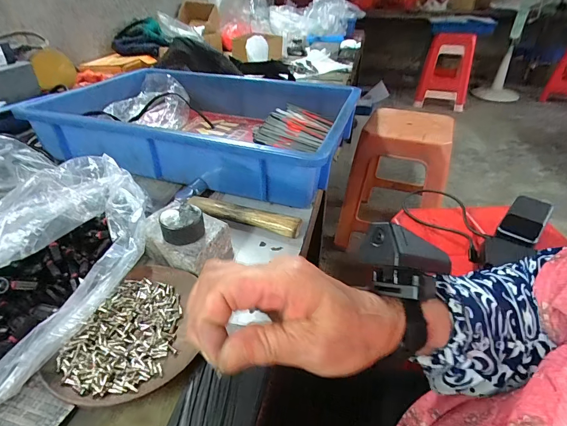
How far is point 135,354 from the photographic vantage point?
23.4 centimetres

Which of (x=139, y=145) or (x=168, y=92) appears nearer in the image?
(x=139, y=145)

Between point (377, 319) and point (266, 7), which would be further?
point (266, 7)

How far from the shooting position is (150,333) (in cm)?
24.8

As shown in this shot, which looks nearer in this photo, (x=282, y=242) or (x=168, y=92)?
(x=282, y=242)

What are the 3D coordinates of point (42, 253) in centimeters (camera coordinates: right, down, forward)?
(-20.9, 3.5, 29.2)

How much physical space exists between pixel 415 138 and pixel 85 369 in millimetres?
1101

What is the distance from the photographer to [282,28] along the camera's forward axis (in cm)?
135.4

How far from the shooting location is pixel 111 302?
0.263 meters

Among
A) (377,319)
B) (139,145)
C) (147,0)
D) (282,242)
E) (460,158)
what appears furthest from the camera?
(460,158)

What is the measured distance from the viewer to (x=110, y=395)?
206 mm

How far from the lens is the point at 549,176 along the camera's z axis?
185.9 cm

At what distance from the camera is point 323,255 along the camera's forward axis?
130.0cm

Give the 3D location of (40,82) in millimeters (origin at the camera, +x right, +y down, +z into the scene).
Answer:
(-432, -232, 597)

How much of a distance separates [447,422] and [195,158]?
14.15 inches

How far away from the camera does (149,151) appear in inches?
16.29

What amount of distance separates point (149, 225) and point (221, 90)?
15.15 inches

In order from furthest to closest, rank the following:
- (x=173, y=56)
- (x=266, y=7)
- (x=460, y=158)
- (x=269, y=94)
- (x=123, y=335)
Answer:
(x=460, y=158)
(x=266, y=7)
(x=173, y=56)
(x=269, y=94)
(x=123, y=335)

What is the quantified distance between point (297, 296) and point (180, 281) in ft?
0.467

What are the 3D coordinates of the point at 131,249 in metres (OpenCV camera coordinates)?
(-0.129, 0.031, 0.286)

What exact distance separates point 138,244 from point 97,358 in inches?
3.93

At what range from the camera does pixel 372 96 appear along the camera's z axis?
8.769ft

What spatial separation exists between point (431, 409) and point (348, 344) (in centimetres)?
19.2
